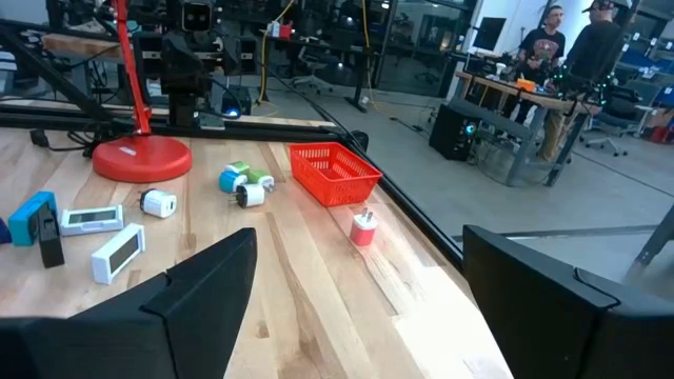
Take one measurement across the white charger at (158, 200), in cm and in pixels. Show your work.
Physical span ≈ 3.3 cm
Opposite edges: (154, 214), (162, 190)
Span in the image = √((162 - 154)² + (214 - 190)²) = 25 px
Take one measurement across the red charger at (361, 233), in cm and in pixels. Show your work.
Physical span ≈ 4.8 cm
Opposite edges: (358, 245), (367, 213)
Span in the image = √((367 - 358)² + (245 - 213)²) = 33 px
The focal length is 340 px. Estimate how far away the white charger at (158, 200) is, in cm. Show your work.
Depth = focal length · physical span / span in the image = 340 · 3.3 / 25 = 44.9 cm
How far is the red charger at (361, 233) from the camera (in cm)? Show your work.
Depth = focal length · physical span / span in the image = 340 · 4.8 / 33 = 49.5 cm
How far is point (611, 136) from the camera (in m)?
5.34
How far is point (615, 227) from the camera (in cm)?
280.0
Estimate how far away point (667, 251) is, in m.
2.57
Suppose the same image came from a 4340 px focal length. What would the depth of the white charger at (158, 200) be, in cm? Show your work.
Depth = focal length · physical span / span in the image = 4340 · 3.3 / 25 = 572.9 cm
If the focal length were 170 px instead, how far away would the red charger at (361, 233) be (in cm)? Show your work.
Depth = focal length · physical span / span in the image = 170 · 4.8 / 33 = 24.7 cm
